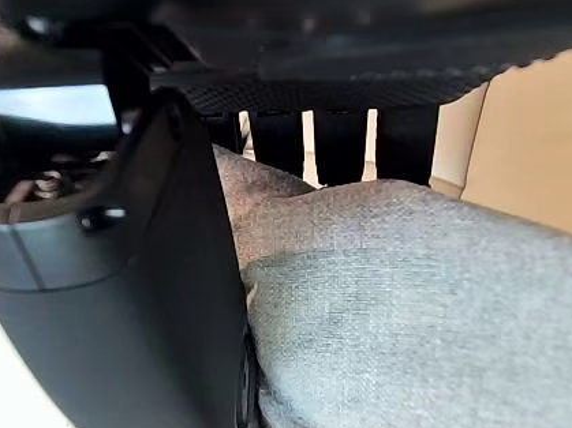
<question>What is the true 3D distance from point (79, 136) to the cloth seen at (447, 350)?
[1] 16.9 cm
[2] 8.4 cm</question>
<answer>2</answer>
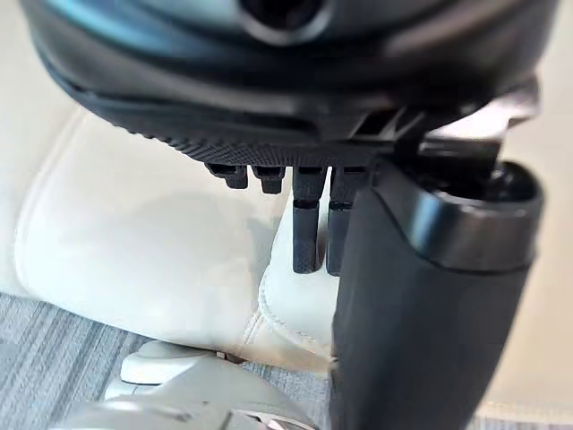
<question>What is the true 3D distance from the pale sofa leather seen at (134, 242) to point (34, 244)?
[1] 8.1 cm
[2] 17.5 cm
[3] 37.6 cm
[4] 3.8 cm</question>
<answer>1</answer>
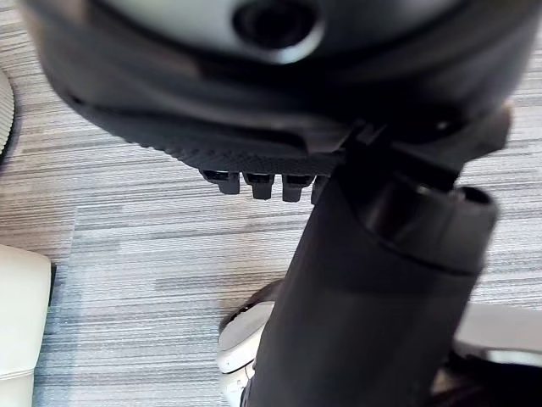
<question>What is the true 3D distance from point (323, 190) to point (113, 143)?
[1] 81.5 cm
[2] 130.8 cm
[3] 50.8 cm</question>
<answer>1</answer>
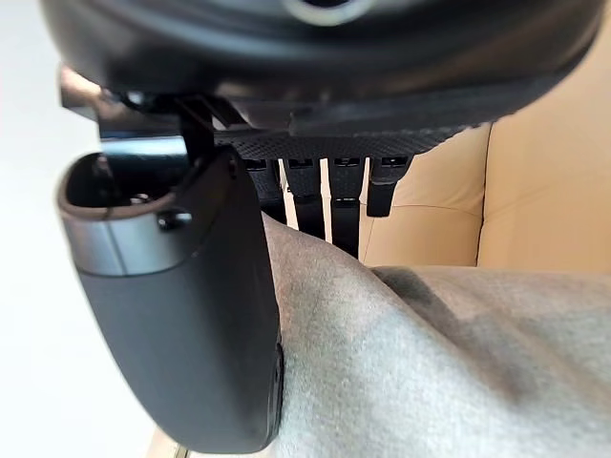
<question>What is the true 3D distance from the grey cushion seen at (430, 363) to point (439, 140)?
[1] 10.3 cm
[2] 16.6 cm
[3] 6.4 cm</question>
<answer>3</answer>
